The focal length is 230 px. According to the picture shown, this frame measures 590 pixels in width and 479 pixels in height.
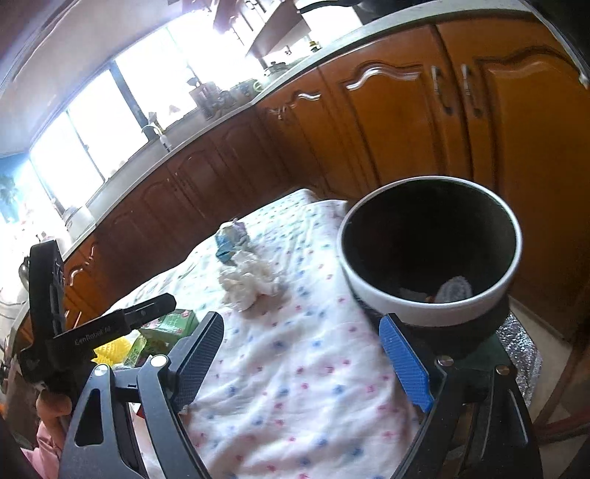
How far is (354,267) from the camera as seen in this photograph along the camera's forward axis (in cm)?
22.2

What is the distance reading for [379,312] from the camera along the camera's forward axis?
0.609ft

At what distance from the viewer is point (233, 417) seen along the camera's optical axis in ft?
0.547

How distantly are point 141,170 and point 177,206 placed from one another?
0.744 metres

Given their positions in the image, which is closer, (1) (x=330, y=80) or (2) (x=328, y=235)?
(2) (x=328, y=235)

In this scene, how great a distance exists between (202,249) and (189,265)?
18.8cm

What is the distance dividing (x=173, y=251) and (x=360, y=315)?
1.639 meters

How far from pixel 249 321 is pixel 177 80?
7.613ft

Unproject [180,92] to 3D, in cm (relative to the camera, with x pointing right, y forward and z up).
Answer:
(-107.3, 146.2, 145.3)

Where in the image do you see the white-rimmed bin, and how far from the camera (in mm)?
(431, 251), 303 mm

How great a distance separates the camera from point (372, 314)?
19.3 cm

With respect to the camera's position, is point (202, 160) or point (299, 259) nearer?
point (299, 259)

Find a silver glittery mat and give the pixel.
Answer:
(520, 343)

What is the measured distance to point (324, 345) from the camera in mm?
189

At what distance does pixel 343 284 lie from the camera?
0.226 meters

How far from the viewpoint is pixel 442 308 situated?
0.136 metres

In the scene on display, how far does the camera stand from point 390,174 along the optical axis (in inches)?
26.76

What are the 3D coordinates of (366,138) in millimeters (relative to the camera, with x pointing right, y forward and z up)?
(219, 657, 376)

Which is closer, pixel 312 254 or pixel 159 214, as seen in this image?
pixel 312 254
